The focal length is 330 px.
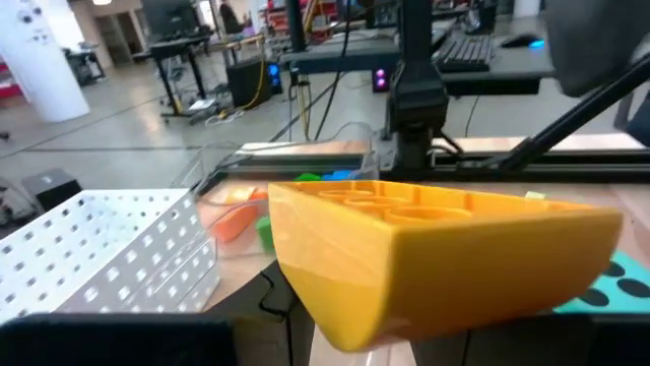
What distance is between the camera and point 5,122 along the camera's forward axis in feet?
16.17

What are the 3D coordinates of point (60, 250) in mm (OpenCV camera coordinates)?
(-282, 68, 343)

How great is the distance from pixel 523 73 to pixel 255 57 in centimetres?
459.1

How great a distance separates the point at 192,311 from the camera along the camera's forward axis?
1.096 feet

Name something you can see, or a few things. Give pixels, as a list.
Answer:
- yellow brick (427, 253)

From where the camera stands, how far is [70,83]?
16.149 feet

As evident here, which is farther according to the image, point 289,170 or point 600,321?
point 289,170

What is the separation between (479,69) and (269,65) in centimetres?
447.9

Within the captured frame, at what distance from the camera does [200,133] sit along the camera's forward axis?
3.88 meters

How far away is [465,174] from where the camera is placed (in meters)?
0.50

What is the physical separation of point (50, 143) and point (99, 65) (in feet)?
6.27

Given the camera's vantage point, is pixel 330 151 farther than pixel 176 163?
No

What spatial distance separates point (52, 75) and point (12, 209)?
2.98 m

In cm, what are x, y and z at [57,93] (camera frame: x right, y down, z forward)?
(-400.2, -137.7, 481.2)

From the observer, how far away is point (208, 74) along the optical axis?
5.12m

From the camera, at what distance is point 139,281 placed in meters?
0.27

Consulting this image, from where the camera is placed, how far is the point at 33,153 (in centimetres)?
395.3

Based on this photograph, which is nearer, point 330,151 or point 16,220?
point 330,151
